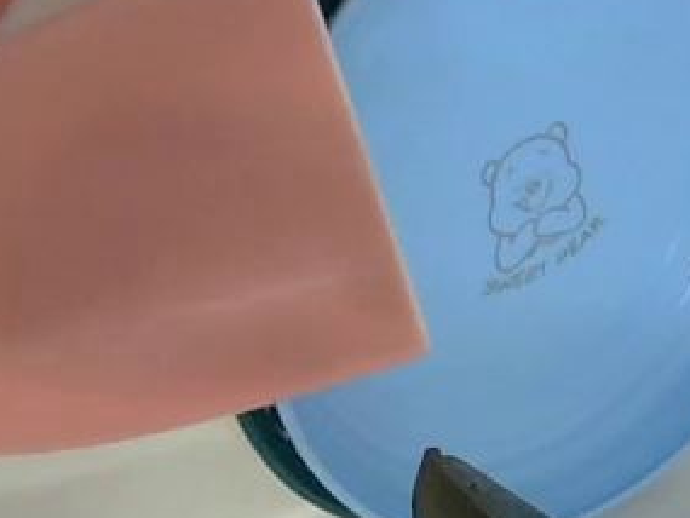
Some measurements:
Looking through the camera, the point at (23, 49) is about 17.4 centimetres away.
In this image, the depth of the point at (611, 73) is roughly 31.6 centimetres.
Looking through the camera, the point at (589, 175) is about 32.5 centimetres away.
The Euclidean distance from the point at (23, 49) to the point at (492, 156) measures 16.1 centimetres.
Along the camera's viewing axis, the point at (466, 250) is 31.0 centimetres out.
